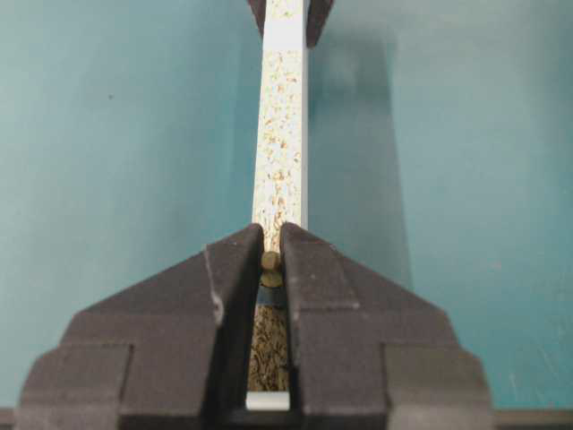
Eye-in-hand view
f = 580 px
From the camera's point of view, is the point at column 252, row 90 or the rod at column 270, row 261 farther away?
point at column 252, row 90
depth of the point at column 346, row 242
In centimetres, please. Leave out the unit.
21
Looking at this photo, what's the depth of the point at column 60, row 288? In centimetres, please. Leave out the unit.
22
Say the depth of the point at column 138, row 72. In centimetres, please. Leave out the unit.
27
Determine the distance from the rod at column 270, row 261 to the point at column 67, row 161. In centimetres, please. Leave out the unit.
15
